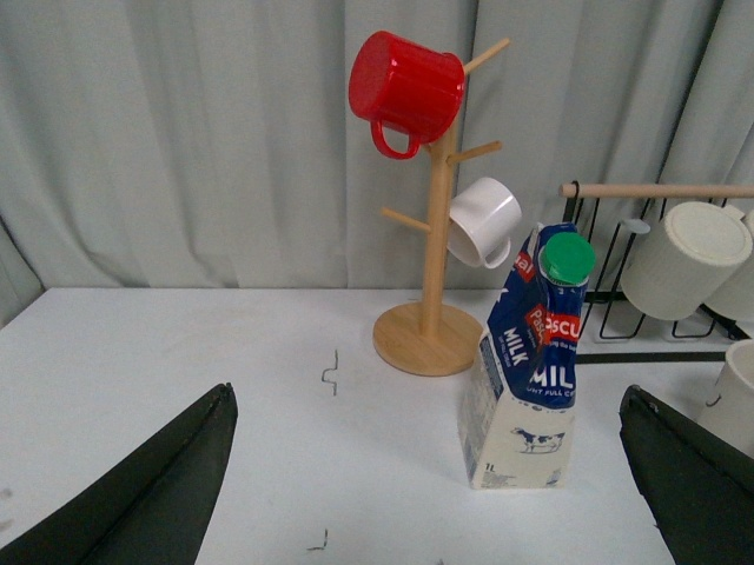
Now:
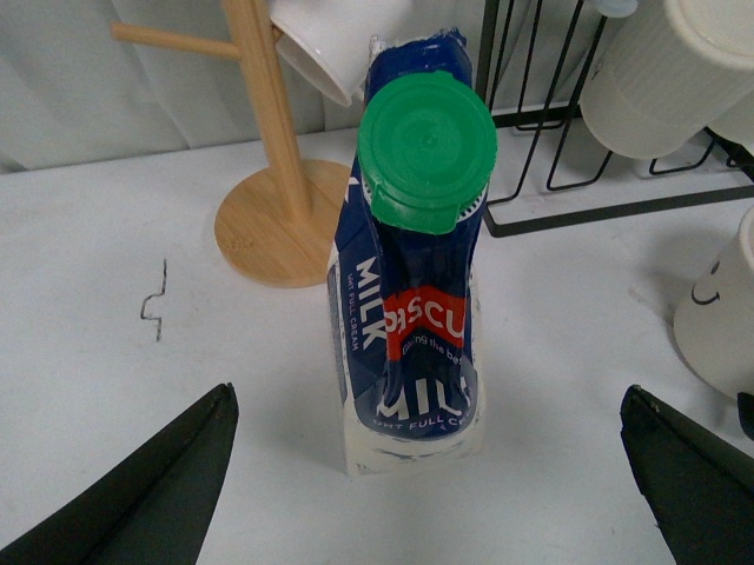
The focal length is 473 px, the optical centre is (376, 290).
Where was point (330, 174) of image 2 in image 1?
[449, 312]
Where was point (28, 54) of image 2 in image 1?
[288, 220]
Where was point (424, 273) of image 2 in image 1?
[562, 307]
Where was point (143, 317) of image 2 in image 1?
[323, 380]
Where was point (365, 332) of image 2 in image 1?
[514, 358]
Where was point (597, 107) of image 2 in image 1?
[632, 283]
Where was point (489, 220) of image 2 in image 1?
hidden
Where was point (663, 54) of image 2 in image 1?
[668, 254]
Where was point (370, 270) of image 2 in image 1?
[513, 333]
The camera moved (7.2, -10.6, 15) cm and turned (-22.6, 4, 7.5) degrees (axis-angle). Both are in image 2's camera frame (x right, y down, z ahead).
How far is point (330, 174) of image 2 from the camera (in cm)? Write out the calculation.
In image 1: (449, 312)
Lens distortion: small
Corrected for the turn = (449, 312) rotated by (22.6, -4, -7.5) degrees = (408, 111)
Parallax in x = 408 - 330 = 78 px
Pixels from centre = 408 - 376 = 32 px
Depth = (focal length * move right - pixels from centre * move ahead) / parallax = (473 * 7.2 - 32 * 15) / 78 = (3405.6 - 480) / 78 = 2925.6 / 78 = 37.5 cm
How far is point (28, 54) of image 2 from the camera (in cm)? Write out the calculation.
In image 1: (288, 220)
Lens distortion: small
Corrected for the turn = (288, 220) rotated by (22.6, -4, -7.5) degrees = (213, 20)
Parallax in x = 213 - 28 = 185 px
Pixels from centre = 213 - 376 = -163 px
Depth = (focal length * move right - pixels from centre * move ahead) / parallax = (473 * 7.2 - (-163) * 15) / 185 = (3405.6 - (-2445)) / 185 = 5850.6 / 185 = 31.6 cm
